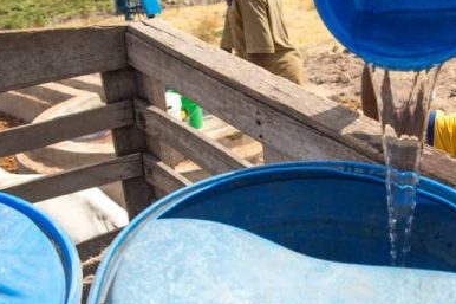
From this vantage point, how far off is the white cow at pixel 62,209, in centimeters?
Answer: 257.5 centimeters
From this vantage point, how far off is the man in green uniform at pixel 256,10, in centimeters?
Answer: 339.1 centimeters
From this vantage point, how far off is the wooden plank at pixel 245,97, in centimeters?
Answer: 177.5 centimeters
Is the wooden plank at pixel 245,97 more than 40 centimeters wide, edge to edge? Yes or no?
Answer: no
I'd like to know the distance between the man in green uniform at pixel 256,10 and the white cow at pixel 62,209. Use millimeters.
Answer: 1440 millimeters
